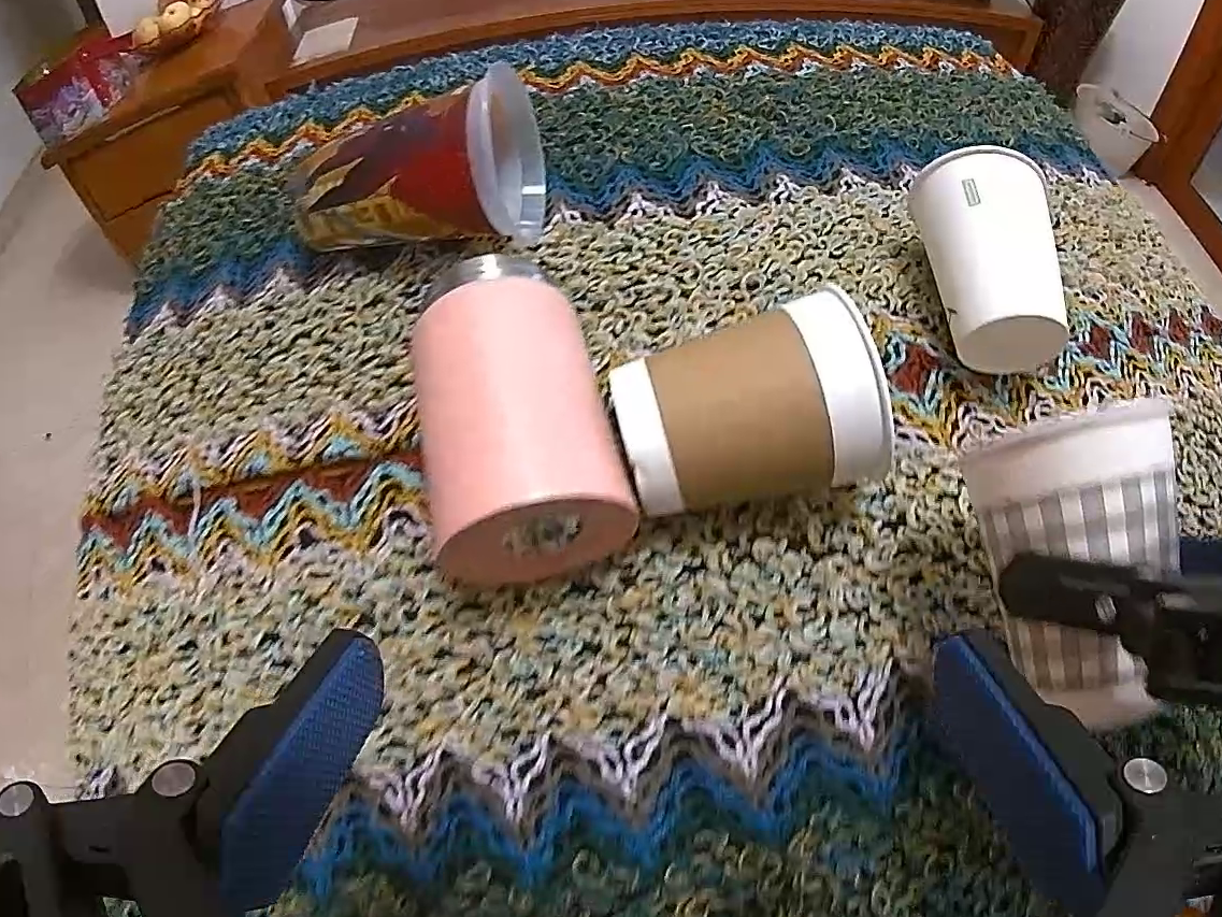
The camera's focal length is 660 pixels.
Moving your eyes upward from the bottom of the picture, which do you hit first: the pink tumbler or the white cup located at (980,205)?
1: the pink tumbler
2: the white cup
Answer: 1
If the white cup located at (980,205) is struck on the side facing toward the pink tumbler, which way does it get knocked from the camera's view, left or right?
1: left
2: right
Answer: 2
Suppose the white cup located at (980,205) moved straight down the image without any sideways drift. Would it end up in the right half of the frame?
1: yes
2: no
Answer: 1
